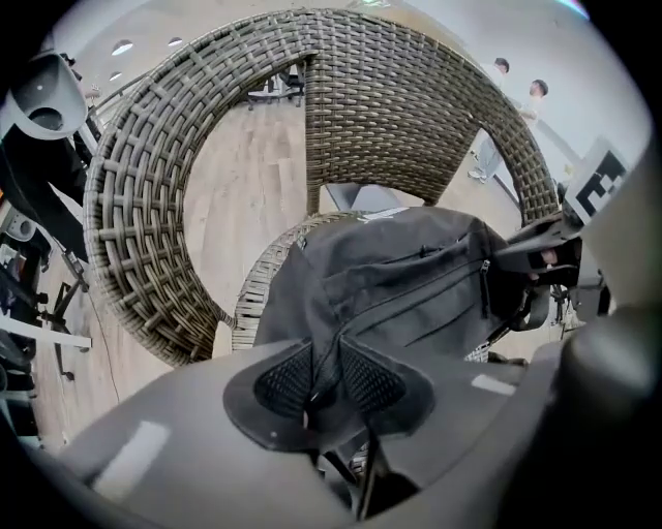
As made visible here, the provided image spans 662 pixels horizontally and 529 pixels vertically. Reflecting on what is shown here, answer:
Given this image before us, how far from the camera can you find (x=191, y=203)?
719mm

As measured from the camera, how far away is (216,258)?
2.034 feet

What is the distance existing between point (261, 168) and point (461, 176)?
2.248m

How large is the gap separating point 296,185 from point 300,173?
0.435 ft

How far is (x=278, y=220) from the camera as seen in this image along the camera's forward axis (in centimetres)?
75.5

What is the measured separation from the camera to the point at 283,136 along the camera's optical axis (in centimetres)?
112.9

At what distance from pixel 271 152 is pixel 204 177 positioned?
52.0 cm

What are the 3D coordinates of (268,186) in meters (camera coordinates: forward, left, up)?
(0.847, 0.351, 0.454)

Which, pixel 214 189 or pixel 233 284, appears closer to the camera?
pixel 233 284

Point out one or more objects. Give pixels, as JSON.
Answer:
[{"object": "bag", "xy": [415, 279]}]

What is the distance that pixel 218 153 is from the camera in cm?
94.7

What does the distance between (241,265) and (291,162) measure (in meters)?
0.800

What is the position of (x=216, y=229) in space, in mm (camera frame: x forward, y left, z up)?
(679, 554, 162)

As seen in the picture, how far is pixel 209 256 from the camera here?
24.27 inches

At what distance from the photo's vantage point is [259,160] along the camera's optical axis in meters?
0.945

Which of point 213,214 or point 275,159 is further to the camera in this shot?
point 275,159

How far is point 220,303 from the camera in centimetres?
55.0

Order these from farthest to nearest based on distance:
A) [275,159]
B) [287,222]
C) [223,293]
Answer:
[275,159], [287,222], [223,293]
